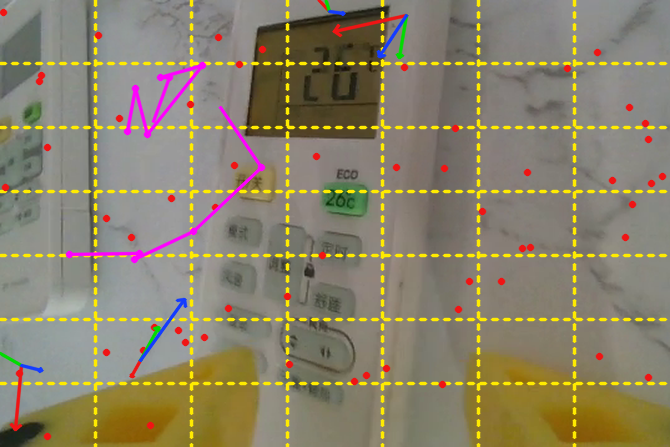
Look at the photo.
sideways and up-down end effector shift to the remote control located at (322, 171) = 0.3 inches left, 1.2 inches up
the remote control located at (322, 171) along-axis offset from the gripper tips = 1.0 inches
